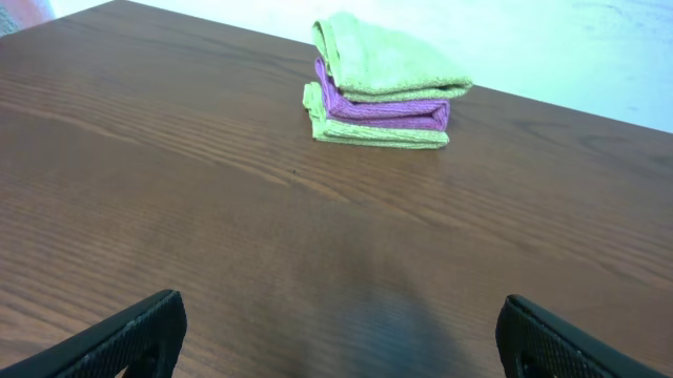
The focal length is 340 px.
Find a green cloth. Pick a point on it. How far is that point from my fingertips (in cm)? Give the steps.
Where the fingertips would meet: at (335, 310), depth ≈ 9.5 cm
Green cloth: at (386, 67), depth ≈ 35.2 cm
Ahead = object depth − fingertip depth = 35.2 − 9.5 = 25.7 cm
Right of the fingertips ≈ 5.0 cm
Down from the fingertips ≈ -15.9 cm
Straight-line distance = √(ahead² + right² + down²) = √(25.7² + 5.0² + (-15.9)²) = 30.6 cm
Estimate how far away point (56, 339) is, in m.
0.205
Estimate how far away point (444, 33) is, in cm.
54.2
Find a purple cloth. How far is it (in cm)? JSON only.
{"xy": [422, 114], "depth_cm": 37.9}
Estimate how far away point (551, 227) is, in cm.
34.1
